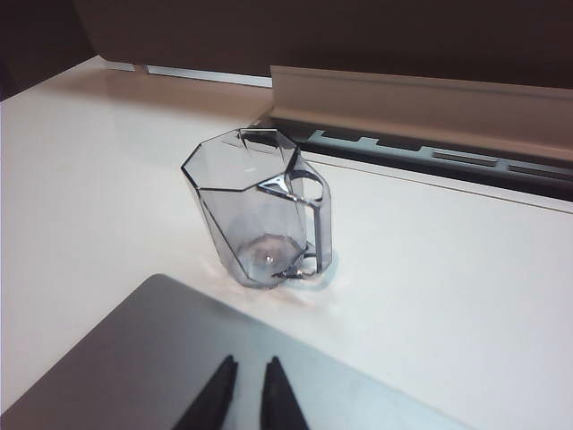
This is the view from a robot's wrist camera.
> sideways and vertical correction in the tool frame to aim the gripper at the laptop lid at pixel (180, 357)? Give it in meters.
Left 0.06 m / down 0.13 m.
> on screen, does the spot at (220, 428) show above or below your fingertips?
Below.
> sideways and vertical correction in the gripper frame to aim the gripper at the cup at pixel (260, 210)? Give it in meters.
Left 0.01 m / down 0.05 m.
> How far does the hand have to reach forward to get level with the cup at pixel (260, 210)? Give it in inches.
6 in.
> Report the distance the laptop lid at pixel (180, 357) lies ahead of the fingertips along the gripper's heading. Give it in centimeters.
11 cm.
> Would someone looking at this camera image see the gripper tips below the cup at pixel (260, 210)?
Yes.
